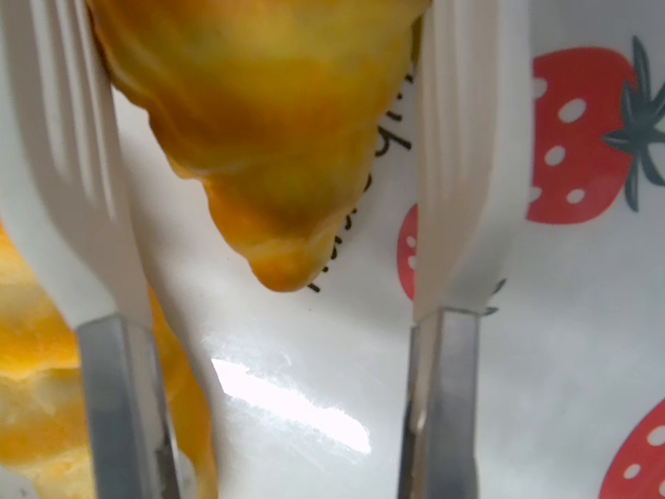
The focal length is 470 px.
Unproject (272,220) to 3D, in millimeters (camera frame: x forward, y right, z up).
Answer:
(115, -15, 6)

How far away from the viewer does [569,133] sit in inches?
5.70

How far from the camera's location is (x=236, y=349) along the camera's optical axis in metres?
0.155

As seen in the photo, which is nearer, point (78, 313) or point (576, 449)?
point (78, 313)

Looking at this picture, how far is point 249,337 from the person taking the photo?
154 mm

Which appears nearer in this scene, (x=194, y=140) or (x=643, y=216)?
(x=194, y=140)

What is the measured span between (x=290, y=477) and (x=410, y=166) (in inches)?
4.29

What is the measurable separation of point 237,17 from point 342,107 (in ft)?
0.089

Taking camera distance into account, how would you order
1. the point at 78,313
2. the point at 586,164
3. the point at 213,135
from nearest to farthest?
1. the point at 78,313
2. the point at 213,135
3. the point at 586,164

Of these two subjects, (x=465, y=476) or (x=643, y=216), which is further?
(x=643, y=216)

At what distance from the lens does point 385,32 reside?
99 mm

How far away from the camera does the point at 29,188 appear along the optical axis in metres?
0.061

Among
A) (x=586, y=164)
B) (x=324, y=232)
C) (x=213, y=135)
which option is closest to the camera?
(x=213, y=135)

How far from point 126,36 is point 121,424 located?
70 millimetres

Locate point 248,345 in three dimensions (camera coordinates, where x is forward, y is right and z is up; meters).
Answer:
(0.155, -0.029, -0.030)

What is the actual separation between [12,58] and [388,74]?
7.2cm

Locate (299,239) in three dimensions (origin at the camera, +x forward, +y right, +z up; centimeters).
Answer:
(11.9, -0.9, 0.2)

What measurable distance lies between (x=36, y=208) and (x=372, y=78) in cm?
7.1

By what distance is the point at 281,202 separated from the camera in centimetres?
11.3

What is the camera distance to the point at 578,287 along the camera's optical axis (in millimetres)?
154

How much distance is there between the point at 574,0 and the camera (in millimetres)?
137

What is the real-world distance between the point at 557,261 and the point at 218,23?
11.8 cm

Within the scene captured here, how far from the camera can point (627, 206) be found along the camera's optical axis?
150 millimetres
